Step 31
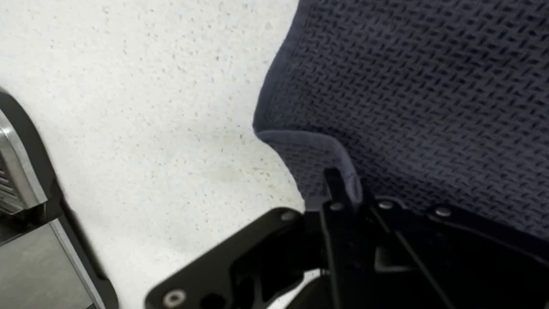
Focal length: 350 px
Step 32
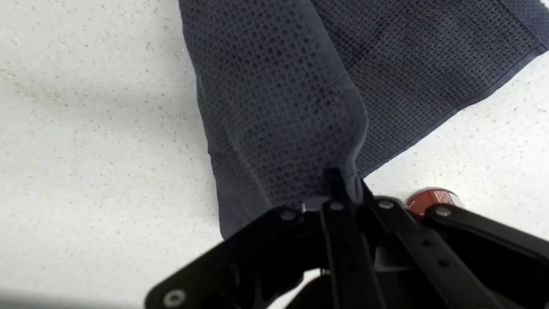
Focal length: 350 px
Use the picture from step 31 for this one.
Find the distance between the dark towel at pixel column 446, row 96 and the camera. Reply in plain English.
The range from the camera to the dark towel at pixel column 446, row 96 is 14.5 cm.
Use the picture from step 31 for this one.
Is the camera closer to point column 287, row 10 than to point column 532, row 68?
No
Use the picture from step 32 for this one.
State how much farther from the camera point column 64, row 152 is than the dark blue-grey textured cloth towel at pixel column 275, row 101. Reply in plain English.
Taking the dark blue-grey textured cloth towel at pixel column 275, row 101 as the reference, point column 64, row 152 is farther away by 18.1 cm.
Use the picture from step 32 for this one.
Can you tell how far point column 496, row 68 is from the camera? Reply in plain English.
From where the picture was taken, point column 496, row 68 is about 27.6 cm away.
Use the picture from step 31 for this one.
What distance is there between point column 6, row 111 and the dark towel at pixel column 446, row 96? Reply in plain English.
The vector from point column 6, row 111 to the dark towel at pixel column 446, row 96 has a length of 41.8 cm.
